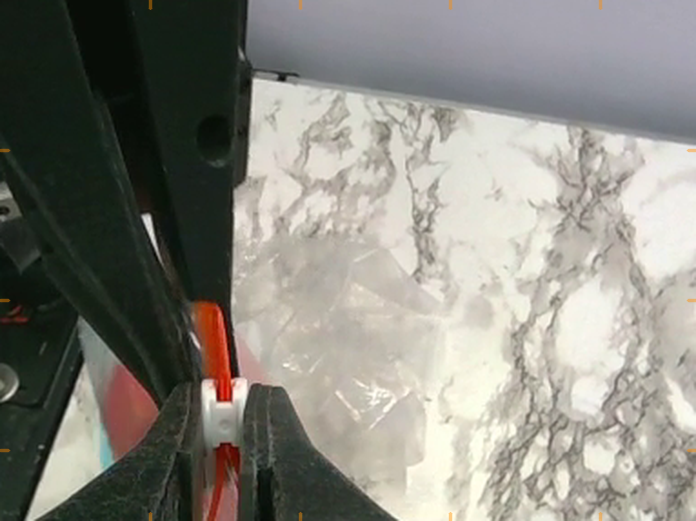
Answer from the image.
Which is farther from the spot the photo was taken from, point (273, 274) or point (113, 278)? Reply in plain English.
It would be point (273, 274).
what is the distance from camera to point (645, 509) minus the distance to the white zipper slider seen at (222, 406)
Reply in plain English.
by 332 millimeters
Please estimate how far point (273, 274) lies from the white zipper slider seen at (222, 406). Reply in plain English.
Approximately 407 millimeters.
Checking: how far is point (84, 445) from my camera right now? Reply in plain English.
Around 457 millimeters.
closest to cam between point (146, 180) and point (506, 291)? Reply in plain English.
Point (146, 180) is nearer the lens.
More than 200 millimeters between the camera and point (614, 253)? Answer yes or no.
yes
